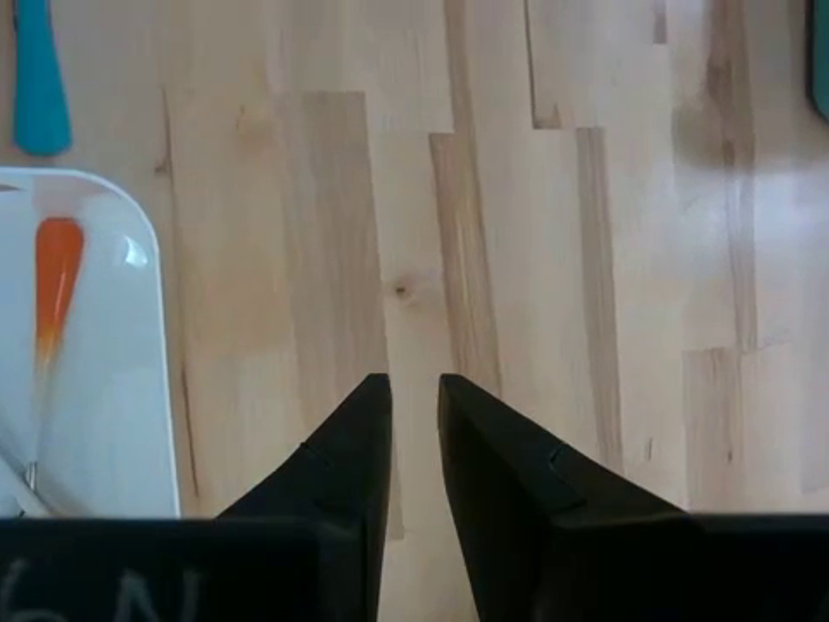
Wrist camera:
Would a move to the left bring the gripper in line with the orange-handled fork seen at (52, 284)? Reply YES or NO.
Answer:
YES
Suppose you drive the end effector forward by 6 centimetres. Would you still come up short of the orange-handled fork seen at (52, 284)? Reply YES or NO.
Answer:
YES
